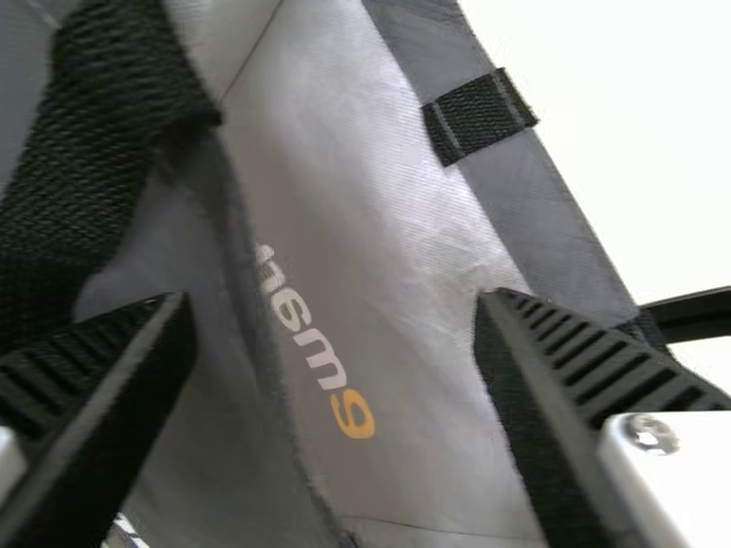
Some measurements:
1. For this image, determine the depth of the spot at pixel (679, 169). (in centimetres) Round it.
40
2. For this image, determine the depth of the spot at pixel (641, 299). (in centimetres) Round it.
45
3. For this image, determine the depth of the spot at pixel (675, 54). (in centimetres) Round it.
38
